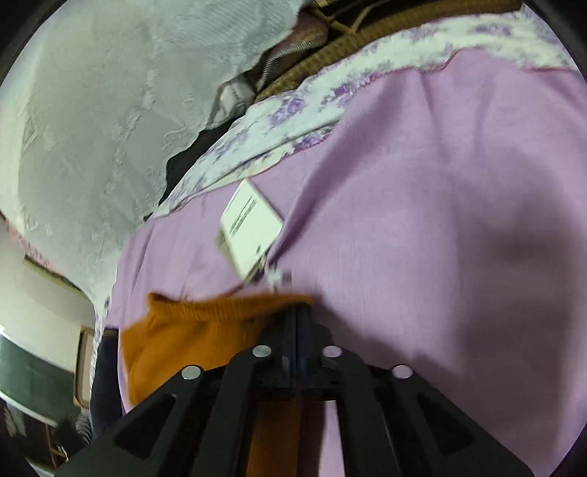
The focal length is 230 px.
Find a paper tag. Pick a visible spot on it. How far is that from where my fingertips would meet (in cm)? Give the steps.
Where the fingertips would meet: at (297, 310), depth: about 12.9 cm
Paper tag: at (251, 226), depth: about 16.9 cm
Ahead = object depth - fingertip depth = 16.9 - 12.9 = 4.0 cm
Right of the fingertips: about -3.4 cm
Down from the fingertips: about -5.3 cm
Straight-line distance = sqrt(ahead^2 + right^2 + down^2) = sqrt(4.0^2 + (-3.4)^2 + (-5.3)^2) = 7.5 cm
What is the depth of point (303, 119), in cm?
16.2
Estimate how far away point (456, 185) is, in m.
0.084
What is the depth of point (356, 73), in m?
0.138
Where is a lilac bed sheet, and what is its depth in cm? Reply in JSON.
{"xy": [437, 219], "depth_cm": 8.7}
